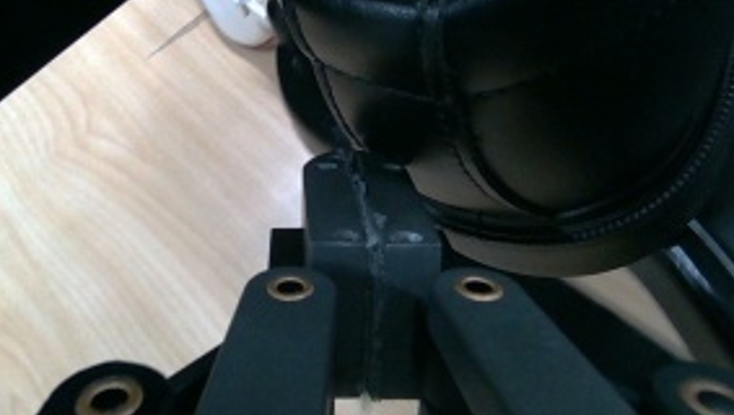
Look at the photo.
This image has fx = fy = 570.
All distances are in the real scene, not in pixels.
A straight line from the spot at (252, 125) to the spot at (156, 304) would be 4.6 in long.
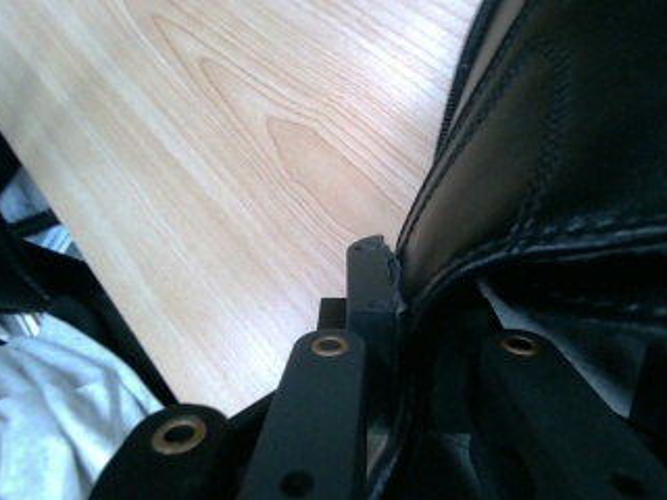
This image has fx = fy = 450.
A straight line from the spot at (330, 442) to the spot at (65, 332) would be 11.1 in long.
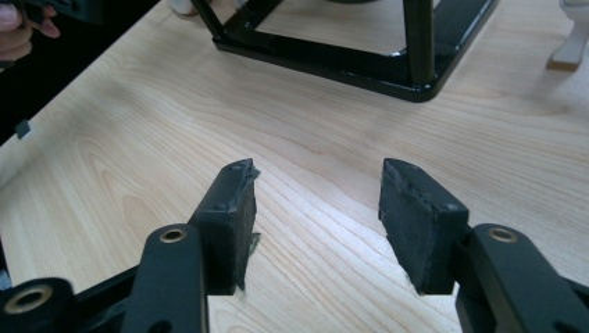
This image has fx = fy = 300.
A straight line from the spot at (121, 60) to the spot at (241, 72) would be 9.9 in long.
